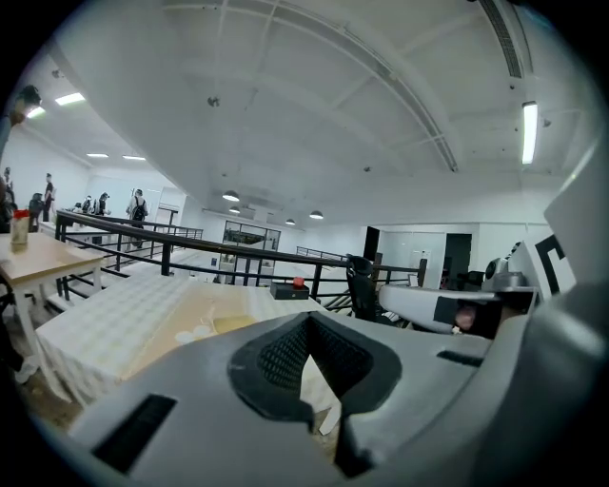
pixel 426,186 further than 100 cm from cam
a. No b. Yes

b.

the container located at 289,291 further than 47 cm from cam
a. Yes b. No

a.

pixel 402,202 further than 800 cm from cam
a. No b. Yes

a.

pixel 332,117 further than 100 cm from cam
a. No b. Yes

b.

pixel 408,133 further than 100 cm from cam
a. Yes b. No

a.

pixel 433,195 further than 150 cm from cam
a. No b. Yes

b.

